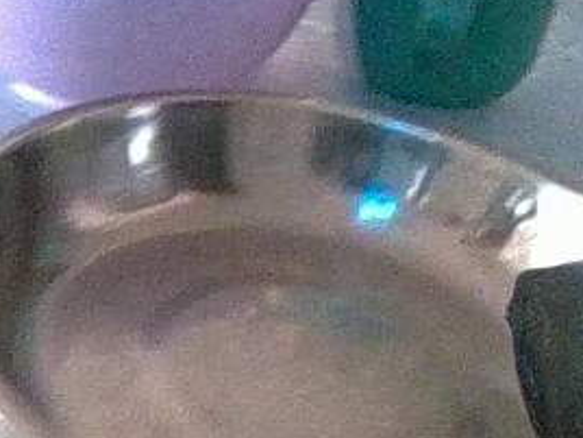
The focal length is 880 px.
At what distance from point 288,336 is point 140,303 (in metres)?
0.033

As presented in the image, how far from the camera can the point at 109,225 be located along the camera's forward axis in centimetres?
19.8

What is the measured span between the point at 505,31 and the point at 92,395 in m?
0.201

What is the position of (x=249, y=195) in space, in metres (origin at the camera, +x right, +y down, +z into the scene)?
(-0.011, -0.006, 0.222)

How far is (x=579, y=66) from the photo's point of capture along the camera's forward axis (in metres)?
0.408

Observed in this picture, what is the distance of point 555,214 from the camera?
8.71 inches

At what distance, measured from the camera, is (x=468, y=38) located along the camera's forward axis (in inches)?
11.98

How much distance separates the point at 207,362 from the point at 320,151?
0.233ft

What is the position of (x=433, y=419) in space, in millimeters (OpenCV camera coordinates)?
(28, 40, 183)

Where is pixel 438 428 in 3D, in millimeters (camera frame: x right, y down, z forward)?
(29, 42, 181)

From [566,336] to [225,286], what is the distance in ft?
0.384

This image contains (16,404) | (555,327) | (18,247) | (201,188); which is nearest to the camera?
(555,327)

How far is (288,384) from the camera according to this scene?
182 millimetres

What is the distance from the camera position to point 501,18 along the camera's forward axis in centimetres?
30.1

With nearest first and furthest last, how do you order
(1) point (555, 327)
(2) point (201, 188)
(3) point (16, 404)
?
(1) point (555, 327) → (3) point (16, 404) → (2) point (201, 188)

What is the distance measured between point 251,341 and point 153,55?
0.090 m

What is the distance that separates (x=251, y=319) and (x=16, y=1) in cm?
11.0

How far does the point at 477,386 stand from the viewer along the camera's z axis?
0.194 metres

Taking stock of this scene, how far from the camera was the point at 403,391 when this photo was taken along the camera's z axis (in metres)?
0.188

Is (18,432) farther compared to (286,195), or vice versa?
(286,195)

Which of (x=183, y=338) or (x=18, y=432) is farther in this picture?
(x=183, y=338)

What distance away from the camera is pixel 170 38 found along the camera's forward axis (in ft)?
0.767

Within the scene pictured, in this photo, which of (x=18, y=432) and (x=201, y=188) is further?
(x=201, y=188)
